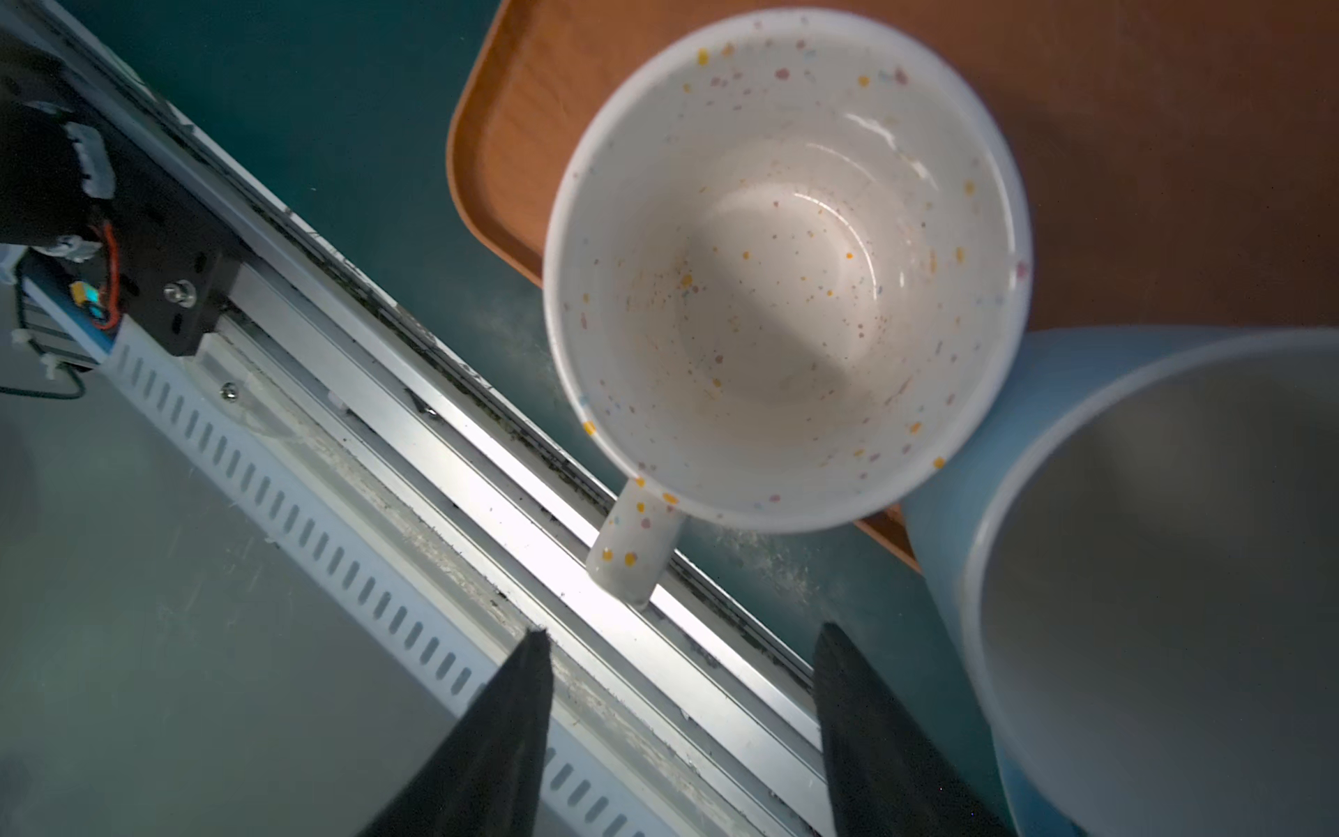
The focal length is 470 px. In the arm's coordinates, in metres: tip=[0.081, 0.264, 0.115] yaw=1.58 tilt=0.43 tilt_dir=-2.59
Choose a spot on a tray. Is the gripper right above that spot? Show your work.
Tray: at (1164, 111)
Spot straight below the gripper: (725, 491)
Offset right in the image: about 0.138 m
Offset up in the image: about 0.124 m
Image right, in the arm's axes = (cos(yaw), sin(yaw)) = (cos(1.58), sin(1.58)) = (-0.009, 1.000)
Image up, in the arm's axes = (-sin(yaw), cos(yaw)) = (-1.000, -0.009)
Move = offset right * image right + offset up * image up = 0.138 * (-0.009, 1.000) + 0.124 * (-1.000, -0.009) = (-0.125, 0.137) m
Target = tip + move = (0.081, 0.264) + (-0.125, 0.137) = (-0.044, 0.401) m
Length of the move = sqrt((-0.125)^2 + 0.137^2) = 0.185 m
Lined up (within 0.02 m)? 0.185 >= 0.02, so no
